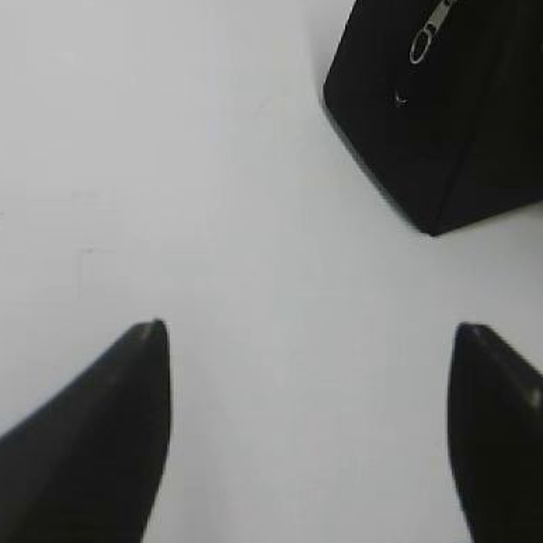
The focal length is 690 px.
In the wrist camera frame, the gripper points at the zipper by going up.
The off-center distance of the black bag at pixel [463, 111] from the gripper centerline is 87 mm to the right.
To be in line with the zipper, the fingertips should slide 69 mm to the right.
